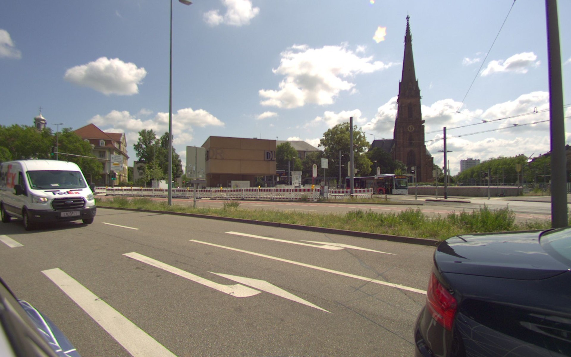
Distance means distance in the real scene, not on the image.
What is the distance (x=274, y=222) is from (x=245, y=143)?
3084cm

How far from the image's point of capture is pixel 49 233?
369 inches

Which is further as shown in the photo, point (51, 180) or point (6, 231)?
point (51, 180)

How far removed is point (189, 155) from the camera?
1511 cm

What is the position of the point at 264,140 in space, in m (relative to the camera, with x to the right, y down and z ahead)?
(-2.24, -4.90, 40.82)

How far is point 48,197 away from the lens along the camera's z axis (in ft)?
32.9

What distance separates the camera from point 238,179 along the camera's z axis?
4287cm

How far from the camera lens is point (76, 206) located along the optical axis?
1056 cm

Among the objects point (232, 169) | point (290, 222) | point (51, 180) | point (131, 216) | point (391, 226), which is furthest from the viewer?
point (232, 169)

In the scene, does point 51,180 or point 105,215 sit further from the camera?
point 105,215

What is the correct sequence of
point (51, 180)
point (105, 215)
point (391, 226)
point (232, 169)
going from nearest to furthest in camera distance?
point (391, 226) < point (51, 180) < point (105, 215) < point (232, 169)

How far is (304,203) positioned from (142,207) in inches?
438

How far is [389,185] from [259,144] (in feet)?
63.0

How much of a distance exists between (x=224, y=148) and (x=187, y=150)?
24022mm

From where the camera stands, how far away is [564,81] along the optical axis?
6665 mm

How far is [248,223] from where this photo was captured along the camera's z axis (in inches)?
411

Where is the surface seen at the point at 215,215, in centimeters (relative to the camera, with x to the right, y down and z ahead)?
(-272, 154, 1235)

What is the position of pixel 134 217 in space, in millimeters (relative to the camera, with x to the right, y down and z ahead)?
(-6604, 1735, 13379)

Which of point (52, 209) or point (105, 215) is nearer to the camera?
point (52, 209)

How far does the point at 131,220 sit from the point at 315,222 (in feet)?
24.9

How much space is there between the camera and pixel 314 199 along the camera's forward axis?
23585mm

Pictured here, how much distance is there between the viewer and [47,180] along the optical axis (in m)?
11.8

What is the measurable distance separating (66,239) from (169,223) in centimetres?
330
